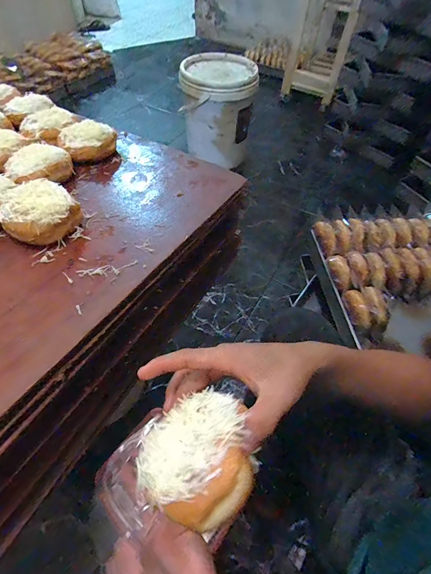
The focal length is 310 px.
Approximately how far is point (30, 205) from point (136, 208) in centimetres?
13.1

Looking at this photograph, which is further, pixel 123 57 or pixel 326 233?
pixel 123 57

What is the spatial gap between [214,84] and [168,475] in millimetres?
1401

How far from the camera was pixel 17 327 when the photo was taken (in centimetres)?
31.9

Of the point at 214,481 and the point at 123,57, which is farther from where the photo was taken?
the point at 123,57

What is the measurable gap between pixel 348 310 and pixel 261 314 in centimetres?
38.6

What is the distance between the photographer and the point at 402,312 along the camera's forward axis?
69.4 centimetres

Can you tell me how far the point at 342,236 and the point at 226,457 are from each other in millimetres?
602

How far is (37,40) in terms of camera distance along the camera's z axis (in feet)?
6.27

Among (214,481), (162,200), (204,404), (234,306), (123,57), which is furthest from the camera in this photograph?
(123,57)

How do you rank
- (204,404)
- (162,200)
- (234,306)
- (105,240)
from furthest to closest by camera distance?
(234,306) > (162,200) > (105,240) > (204,404)

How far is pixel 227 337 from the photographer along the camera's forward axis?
36.67 inches

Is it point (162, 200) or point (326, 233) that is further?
point (326, 233)

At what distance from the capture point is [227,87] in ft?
4.07

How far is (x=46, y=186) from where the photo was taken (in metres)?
0.40

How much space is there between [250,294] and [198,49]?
2092 mm

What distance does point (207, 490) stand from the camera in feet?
0.61

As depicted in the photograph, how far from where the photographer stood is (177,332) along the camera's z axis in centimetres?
92.2

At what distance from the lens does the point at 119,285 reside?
35.8cm

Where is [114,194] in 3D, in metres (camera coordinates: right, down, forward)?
(-0.152, -0.139, 0.468)

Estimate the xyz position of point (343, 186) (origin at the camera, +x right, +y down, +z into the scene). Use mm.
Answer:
(507, -401, 1239)

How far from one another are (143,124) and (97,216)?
1.65 m

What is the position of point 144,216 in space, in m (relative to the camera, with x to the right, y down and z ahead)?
(-0.099, -0.098, 0.433)
